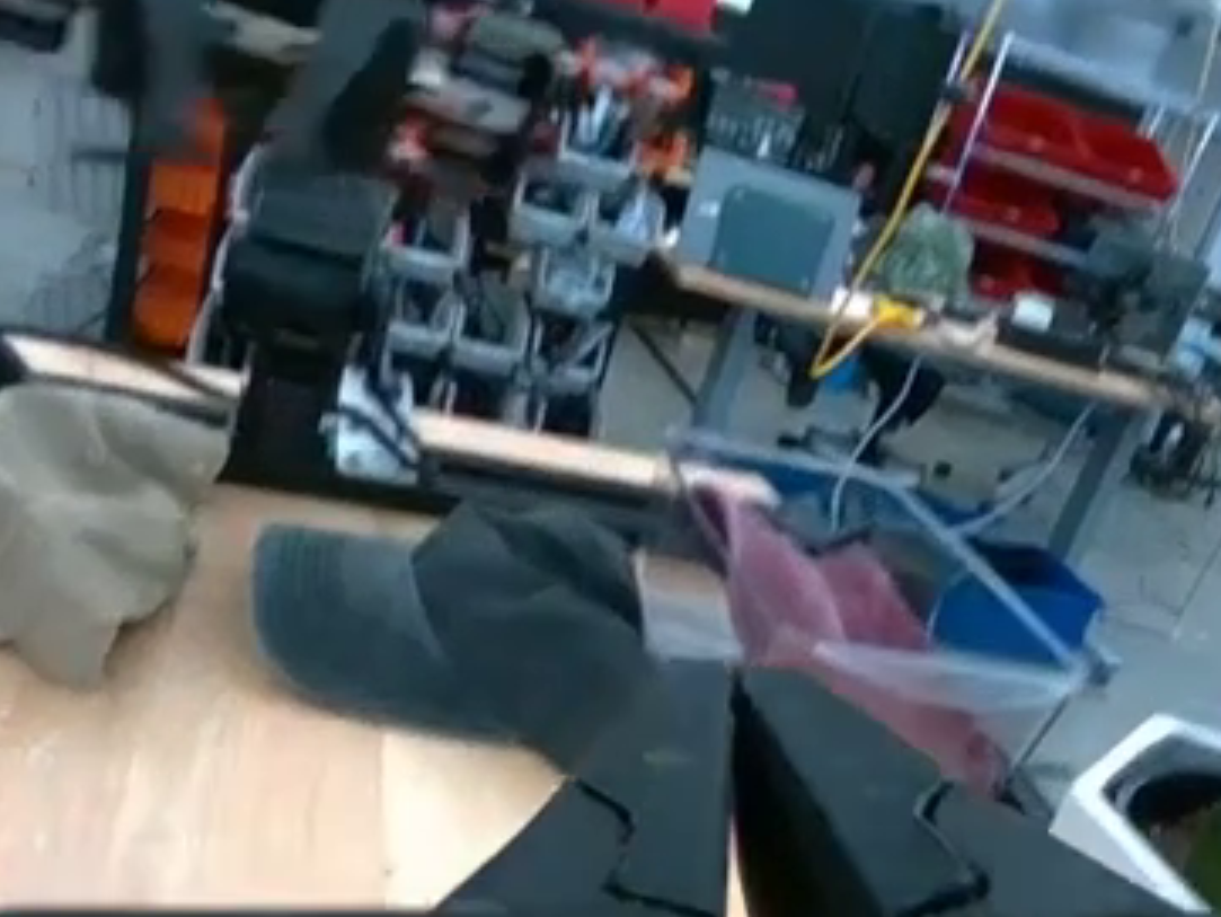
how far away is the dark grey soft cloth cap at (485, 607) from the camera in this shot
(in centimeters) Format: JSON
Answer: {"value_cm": 48.2}
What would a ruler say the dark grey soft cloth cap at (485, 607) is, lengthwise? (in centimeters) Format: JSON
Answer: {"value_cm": 18.1}
